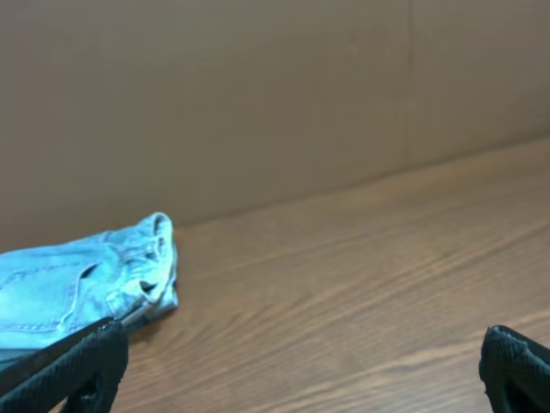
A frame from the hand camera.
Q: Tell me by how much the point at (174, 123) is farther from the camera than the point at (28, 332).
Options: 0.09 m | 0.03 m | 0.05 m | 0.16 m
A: 0.16 m
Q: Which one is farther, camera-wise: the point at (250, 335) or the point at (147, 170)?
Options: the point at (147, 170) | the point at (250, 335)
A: the point at (147, 170)
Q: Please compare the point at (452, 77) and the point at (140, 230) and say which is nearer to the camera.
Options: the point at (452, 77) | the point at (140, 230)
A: the point at (140, 230)
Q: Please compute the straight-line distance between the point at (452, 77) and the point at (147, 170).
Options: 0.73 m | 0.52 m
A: 0.52 m
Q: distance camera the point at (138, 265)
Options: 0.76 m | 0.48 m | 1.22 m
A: 0.48 m
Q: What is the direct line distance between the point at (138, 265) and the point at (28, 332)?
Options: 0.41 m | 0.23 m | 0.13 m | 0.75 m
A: 0.13 m
